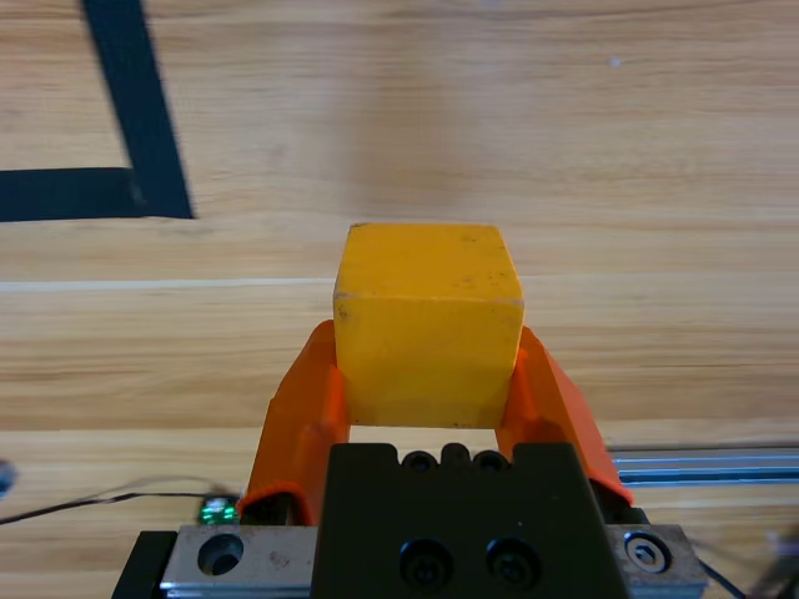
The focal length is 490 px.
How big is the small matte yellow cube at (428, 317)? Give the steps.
True span ≈ 5.3 cm
Endpoints: (428, 224), (428, 426)
Apparent span = 426 - 224 = 202 px
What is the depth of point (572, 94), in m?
0.17
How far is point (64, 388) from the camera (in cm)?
24.0
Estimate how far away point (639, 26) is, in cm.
15.5
